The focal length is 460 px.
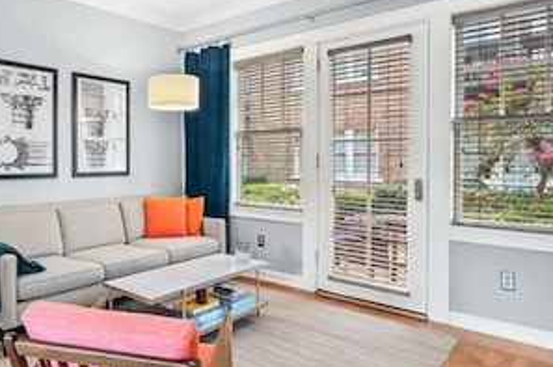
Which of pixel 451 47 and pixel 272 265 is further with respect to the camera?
pixel 272 265

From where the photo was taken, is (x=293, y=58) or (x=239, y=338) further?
(x=293, y=58)

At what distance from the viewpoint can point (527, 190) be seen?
3.56 metres

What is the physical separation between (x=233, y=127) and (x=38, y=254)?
237cm

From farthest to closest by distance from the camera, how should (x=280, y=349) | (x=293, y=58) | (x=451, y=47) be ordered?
(x=293, y=58) → (x=451, y=47) → (x=280, y=349)

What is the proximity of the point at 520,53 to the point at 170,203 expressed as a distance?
2.96m

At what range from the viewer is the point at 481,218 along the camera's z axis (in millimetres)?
3710

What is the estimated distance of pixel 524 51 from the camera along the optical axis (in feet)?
11.6

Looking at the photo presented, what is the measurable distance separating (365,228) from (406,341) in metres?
1.01

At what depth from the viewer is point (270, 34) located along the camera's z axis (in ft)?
14.8

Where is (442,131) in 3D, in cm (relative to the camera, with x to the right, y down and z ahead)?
(112, -39, 375)

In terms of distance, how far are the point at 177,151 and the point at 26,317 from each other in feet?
13.1

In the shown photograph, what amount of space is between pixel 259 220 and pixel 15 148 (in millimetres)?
2420

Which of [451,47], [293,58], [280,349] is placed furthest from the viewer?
[293,58]

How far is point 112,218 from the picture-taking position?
13.3 ft

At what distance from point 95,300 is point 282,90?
263 cm

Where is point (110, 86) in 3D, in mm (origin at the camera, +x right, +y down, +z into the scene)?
(-1655, -960, 4295)

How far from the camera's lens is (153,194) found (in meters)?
4.91

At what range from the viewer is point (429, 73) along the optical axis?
3.78 m

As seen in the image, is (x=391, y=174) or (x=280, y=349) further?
(x=391, y=174)

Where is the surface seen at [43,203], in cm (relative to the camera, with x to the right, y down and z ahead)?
(-205, 18, 372)

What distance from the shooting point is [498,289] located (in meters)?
3.64

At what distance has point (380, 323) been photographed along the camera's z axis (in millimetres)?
3724
